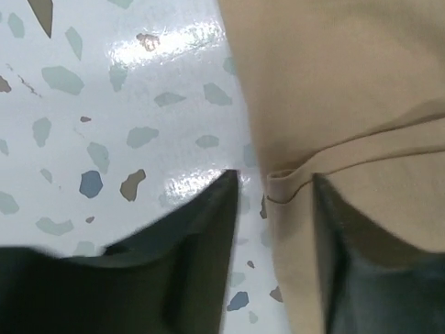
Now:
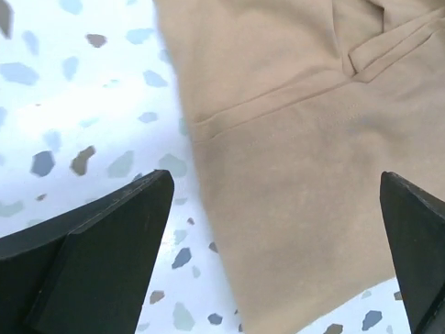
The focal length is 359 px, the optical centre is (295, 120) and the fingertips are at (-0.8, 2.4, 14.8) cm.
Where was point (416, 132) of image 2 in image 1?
out of view
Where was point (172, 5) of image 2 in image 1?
[243, 9]
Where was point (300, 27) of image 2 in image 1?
[421, 42]
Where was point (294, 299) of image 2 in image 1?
out of view
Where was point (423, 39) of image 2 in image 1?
out of view
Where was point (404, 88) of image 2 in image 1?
out of view
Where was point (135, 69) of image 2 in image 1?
[194, 81]
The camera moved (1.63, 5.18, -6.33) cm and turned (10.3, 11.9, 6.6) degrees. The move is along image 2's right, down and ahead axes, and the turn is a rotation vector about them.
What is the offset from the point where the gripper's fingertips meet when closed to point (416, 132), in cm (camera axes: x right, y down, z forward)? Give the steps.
Match in image 1: out of view, so can't triangulate
Estimated depth ≈ 25.9 cm
Right of the camera = (x - centre x) × depth / focal length = (416 - 295) × 25.9 / 359 = 8.7 cm
Down from the camera = (y - centre y) × depth / focal length = (132 - 120) × 25.9 / 359 = 0.9 cm
Offset = (right, down, depth) - fingertips = (8.7, 0.9, 25.9) - (-0.8, 2.4, 14.8) = (9.5, -1.5, 11.1) cm
Between the fingers? no
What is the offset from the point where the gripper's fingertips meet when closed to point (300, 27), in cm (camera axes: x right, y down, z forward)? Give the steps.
Match in image 1: (421, 42)
Lens distortion: small
Corrected for the turn = (421, 42) rotated by (-10.3, -11.9, -6.6) degrees = (334, 101)
Disparity in y = 101 - 27 = 74 px
Pixels from centre = 101 - 120 = -19 px
Depth = (focal length × move down - pixels from centre × move ahead) / disparity = (359 × 5.18 - (-19) × (-6.33)) / 74 = (1859.62 - 120.27) / 74 = 1739.35 / 74 = 23.5 cm
Right of the camera = (x - centre x) × depth / focal length = (300 - 295) × 23.5 / 359 = 0.3 cm
Down from the camera = (y - centre y) × depth / focal length = (27 - 120) × 23.5 / 359 = -6.1 cm
Offset = (right, down, depth) - fingertips = (0.3, -6.1, 23.5) - (-0.8, 2.4, 14.8) = (1.1, -8.5, 8.7) cm
Between the fingers? no
